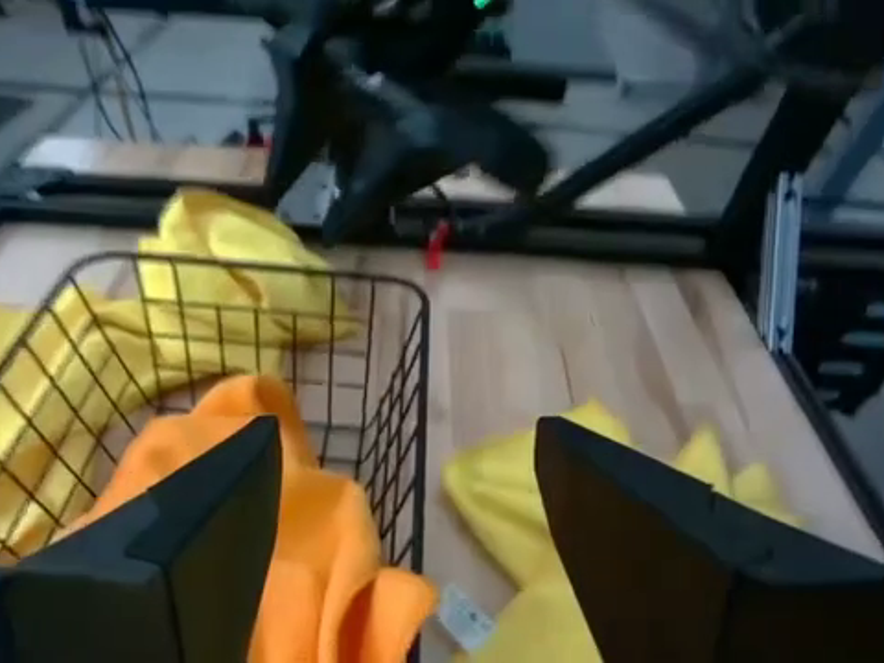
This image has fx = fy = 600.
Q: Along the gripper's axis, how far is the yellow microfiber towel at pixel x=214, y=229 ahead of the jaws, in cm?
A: 41.1 cm ahead.
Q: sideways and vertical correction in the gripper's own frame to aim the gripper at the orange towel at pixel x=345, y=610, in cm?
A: You'd move 1.5 cm to the left and 12.3 cm down.
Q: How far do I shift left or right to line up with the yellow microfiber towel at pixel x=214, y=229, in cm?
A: 13.3 cm to the left.
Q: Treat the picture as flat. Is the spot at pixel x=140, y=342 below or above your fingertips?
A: The spot at pixel x=140, y=342 appears above the fingertips in the picture.
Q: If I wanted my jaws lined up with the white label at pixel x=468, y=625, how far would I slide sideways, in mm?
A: About 50 mm to the right, I think.
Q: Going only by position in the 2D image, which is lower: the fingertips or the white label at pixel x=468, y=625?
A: In the 2D image, the white label at pixel x=468, y=625 appears lower than the fingertips.
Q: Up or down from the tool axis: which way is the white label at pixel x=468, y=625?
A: In the tool frame, the vertical direction toward the white label at pixel x=468, y=625 is down.
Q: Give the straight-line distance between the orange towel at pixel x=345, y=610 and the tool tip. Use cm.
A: Around 15.0 cm, I'd say.
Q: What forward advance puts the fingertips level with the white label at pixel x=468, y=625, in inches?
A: Around 6.0 in to go.
